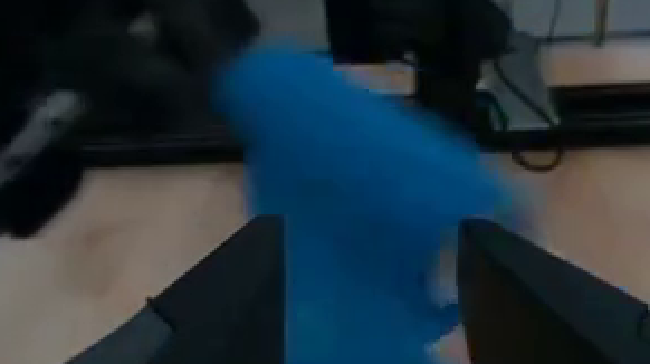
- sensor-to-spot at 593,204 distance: 51.9cm
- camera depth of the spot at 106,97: 26.3cm
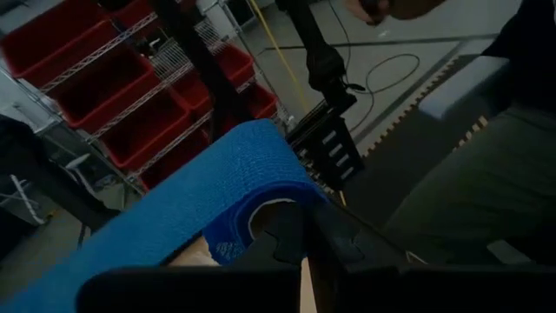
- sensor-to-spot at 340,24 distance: 373.8cm
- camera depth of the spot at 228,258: 10.8cm
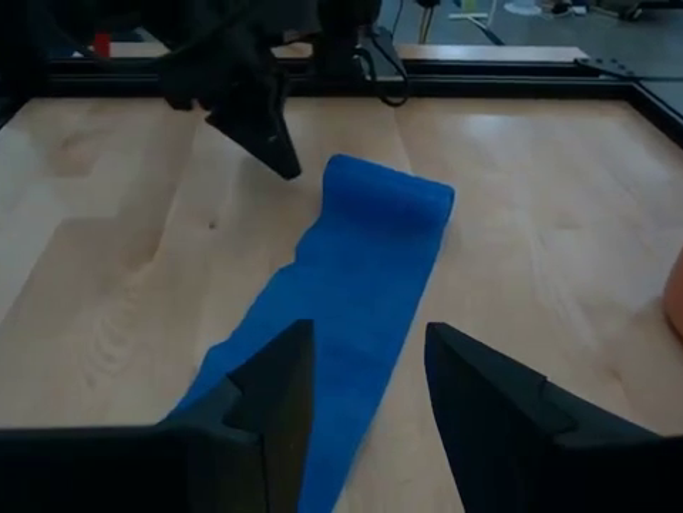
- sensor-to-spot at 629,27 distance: 349.6cm
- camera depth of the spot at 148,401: 25.6cm
